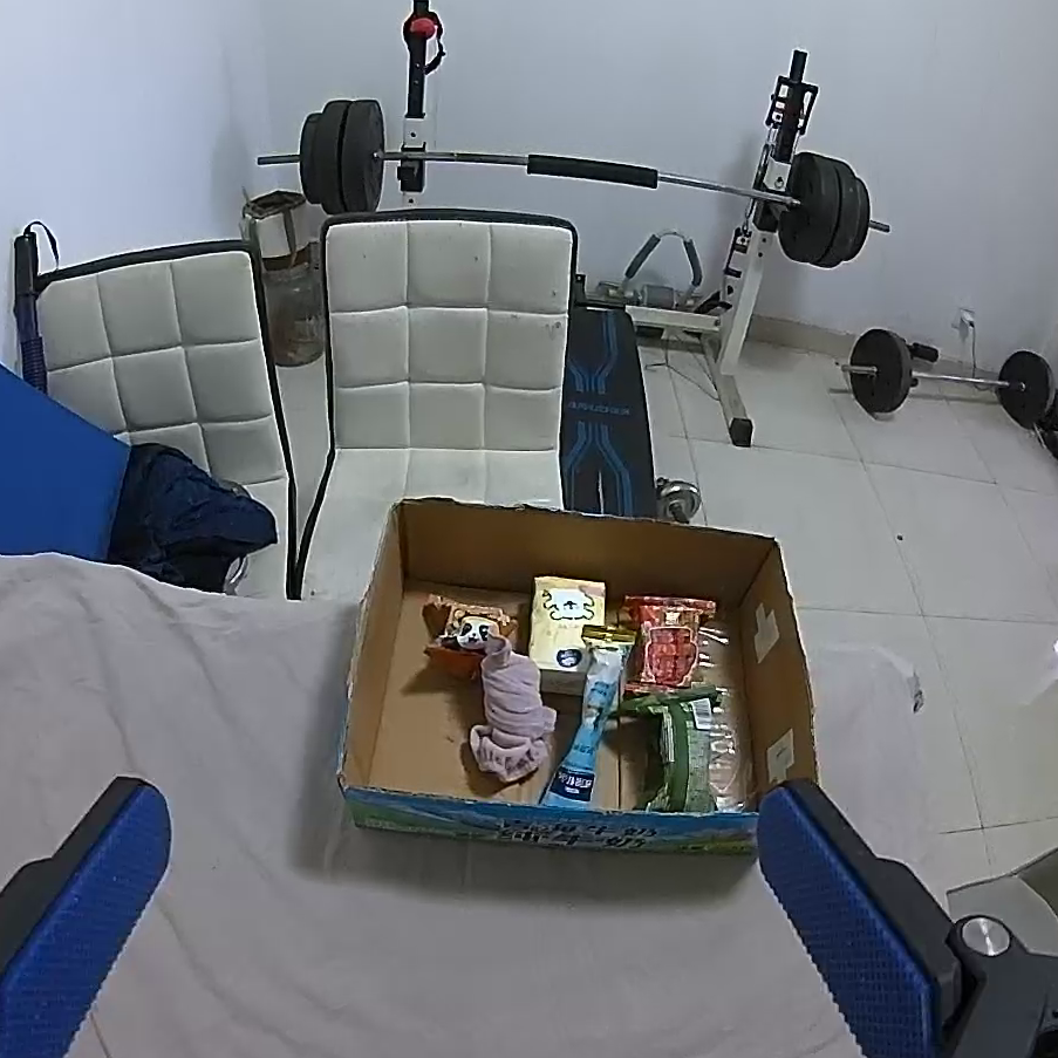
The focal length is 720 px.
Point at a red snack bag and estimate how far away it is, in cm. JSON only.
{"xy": [669, 643], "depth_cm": 57.0}
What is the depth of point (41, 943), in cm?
7.0
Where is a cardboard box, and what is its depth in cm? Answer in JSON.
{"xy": [778, 643], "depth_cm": 52.8}
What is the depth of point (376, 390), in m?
1.116
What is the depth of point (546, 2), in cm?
135.9
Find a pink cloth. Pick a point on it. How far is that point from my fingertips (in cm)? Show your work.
Where the fingertips would meet: pixel (448, 756), depth: about 13.1 cm
Pink cloth: pixel (514, 725), depth: about 51.4 cm
Ahead = object depth - fingertip depth = 51.4 - 13.1 = 38.3 cm
Right of the fingertips: about 4.8 cm
Down from the fingertips: about 7.9 cm
Distance = sqrt(ahead^2 + right^2 + down^2) = sqrt(38.3^2 + 4.8^2 + 7.9^2) = 39.4 cm
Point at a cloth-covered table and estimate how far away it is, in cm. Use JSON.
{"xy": [339, 1007], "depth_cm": 41.9}
